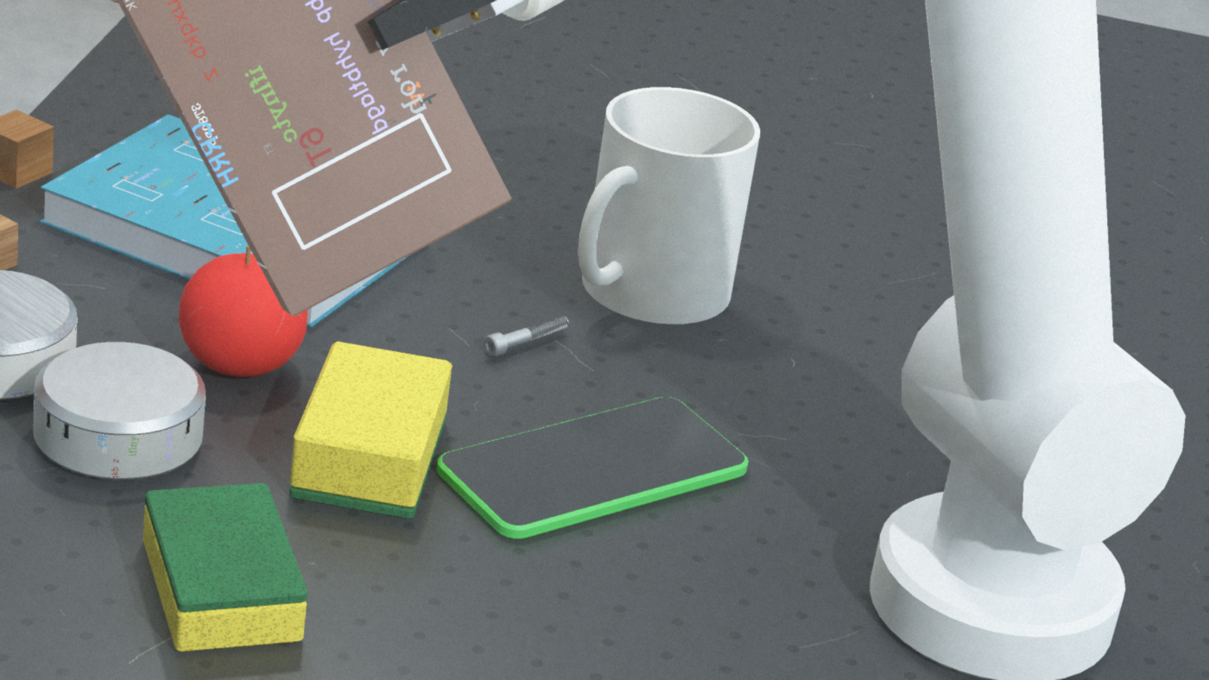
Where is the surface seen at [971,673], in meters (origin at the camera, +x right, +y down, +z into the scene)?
(0.176, 0.160, 1.282)

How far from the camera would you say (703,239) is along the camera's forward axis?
1.521m

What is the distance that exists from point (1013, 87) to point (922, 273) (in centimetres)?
52.6

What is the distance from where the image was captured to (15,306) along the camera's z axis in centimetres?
139.8

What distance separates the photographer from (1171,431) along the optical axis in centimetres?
125.1

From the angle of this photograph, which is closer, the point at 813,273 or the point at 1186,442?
the point at 1186,442

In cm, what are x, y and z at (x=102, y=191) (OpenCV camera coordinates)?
(-28.9, -8.6, 154.4)

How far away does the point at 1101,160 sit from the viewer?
46.10 inches

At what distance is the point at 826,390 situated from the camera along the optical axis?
4.932 ft

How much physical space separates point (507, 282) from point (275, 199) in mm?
604

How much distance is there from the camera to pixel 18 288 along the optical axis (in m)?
1.414

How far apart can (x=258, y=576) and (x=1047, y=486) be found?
36.5 cm

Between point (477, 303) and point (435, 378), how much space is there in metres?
0.156

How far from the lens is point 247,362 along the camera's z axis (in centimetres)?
140.6

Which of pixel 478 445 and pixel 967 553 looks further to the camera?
pixel 478 445

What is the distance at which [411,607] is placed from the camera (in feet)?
4.188

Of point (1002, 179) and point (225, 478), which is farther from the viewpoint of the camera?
point (225, 478)

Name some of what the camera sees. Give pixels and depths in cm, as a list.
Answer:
- phone (590, 467): 138.8 cm
- can (118, 412): 132.5 cm
